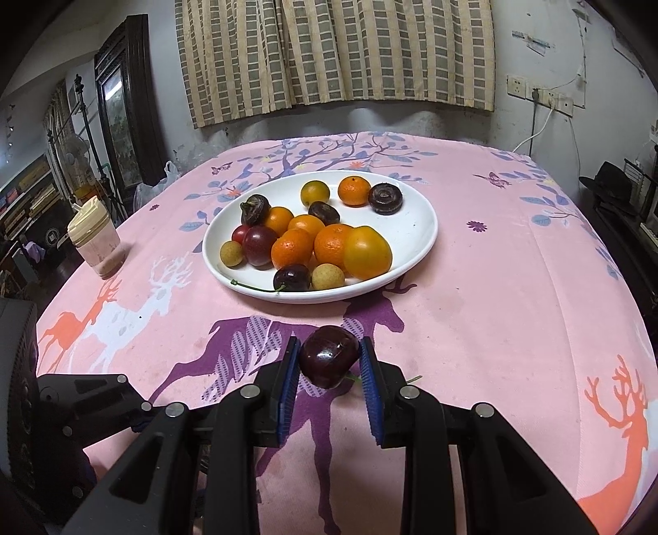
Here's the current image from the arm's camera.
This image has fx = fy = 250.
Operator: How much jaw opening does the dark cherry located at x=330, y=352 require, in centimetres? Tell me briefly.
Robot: Close to 2.4 centimetres.
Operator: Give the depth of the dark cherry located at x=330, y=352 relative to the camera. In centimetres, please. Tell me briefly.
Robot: 11.0 centimetres or so.
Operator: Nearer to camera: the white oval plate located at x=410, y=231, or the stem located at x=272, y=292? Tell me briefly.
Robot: The stem.
